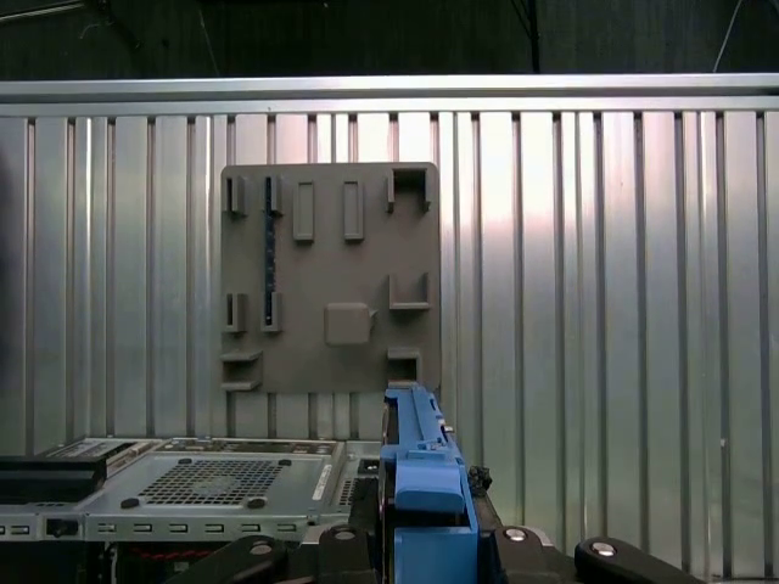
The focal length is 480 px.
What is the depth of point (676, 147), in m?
0.464
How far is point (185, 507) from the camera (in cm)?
30.2
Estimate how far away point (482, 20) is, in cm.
128.5
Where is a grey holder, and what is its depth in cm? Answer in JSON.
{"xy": [331, 248], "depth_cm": 45.1}
